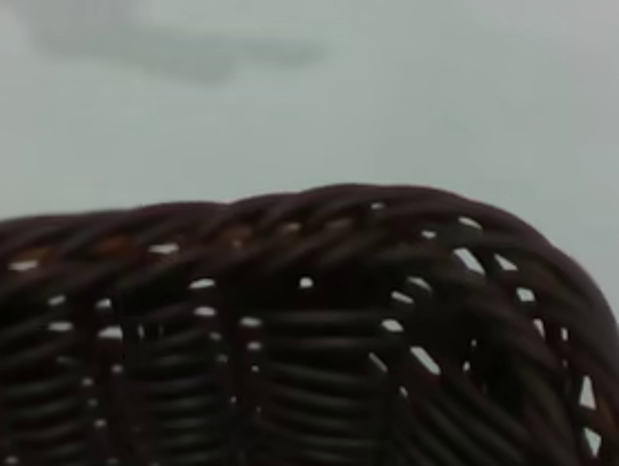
From the surface at x=14, y=197 to the surface at x=99, y=36 it is 0.073 m.
From the viewpoint of this photo, the bench at x=419, y=7 is 0.472 m away.
The z-distance from the camera to the surface at x=221, y=157 is 0.423 m.
The surface at x=14, y=197 is at a depth of 0.410 m.
The photo places the surface at x=139, y=16 at a depth of 0.461 m.
The surface at x=99, y=36 has a depth from the camera of 0.454 m.
Relative to the camera, the surface at x=504, y=12 is deeper than the surface at x=613, y=268 by 0.069 m.
